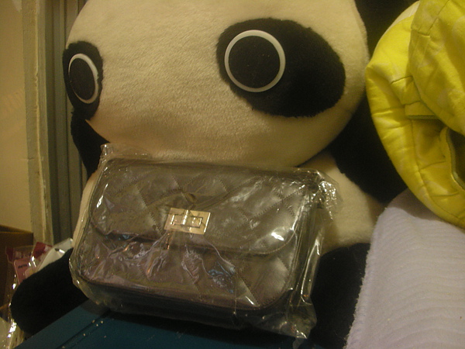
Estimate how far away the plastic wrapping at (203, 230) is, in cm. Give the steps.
Endpoints: (81, 221), (320, 255)
Physical size ≈ 23.6 cm
Size in pixels = √((320 - 81)² + (255 - 221)²) = 241 px
Focal length ≈ 470 px
Distance = focal length · physical size / size in pixels = 470 · 23.6 / 241 = 46.0 cm
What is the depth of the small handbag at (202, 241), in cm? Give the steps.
Endpoints: (82, 222), (320, 256)
Physical size ≈ 23.5 cm
Size in pixels = √((320 - 82)² + (256 - 222)²) = 240 px
Distance = focal length · physical size / size in pixels = 470 · 23.5 / 240 = 46.0 cm
